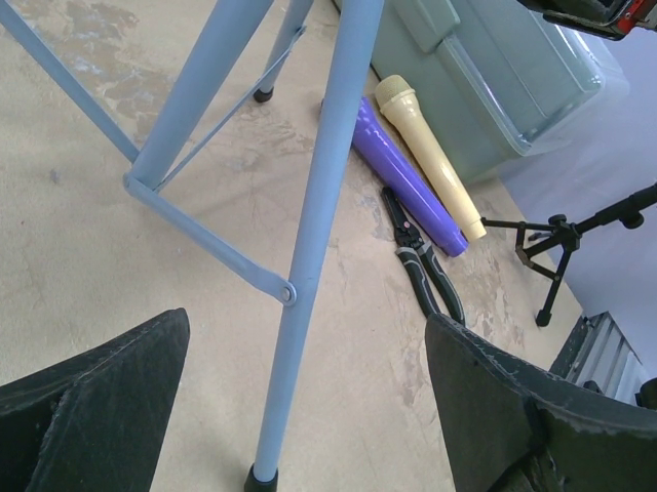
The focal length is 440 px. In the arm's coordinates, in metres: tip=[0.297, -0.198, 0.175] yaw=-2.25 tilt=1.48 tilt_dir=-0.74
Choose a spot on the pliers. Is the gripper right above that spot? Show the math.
Pliers: pixel (414, 251)
Spot straight below the gripper: (158, 423)
Gap right in the image ≈ 0.223 m
Gap up in the image ≈ 0.207 m
Image right, in the arm's axes = (cos(yaw), sin(yaw)) = (cos(-2.25), sin(-2.25)) = (-0.628, -0.778)
Image up, in the arm's axes = (-sin(yaw), cos(yaw)) = (0.778, -0.628)
Move = gap right · image right + gap up · image up = 0.223 · (-0.628, -0.778) + 0.207 · (0.778, -0.628) = (0.021, -0.303) m
Target = tip + move = (0.297, -0.198) + (0.021, -0.303) = (0.318, -0.501) m
Distance to move = √(0.021² + (-0.303)²) = 0.304 m
Lined up (within 0.02 m)? 0.304 ≥ 0.02, so no
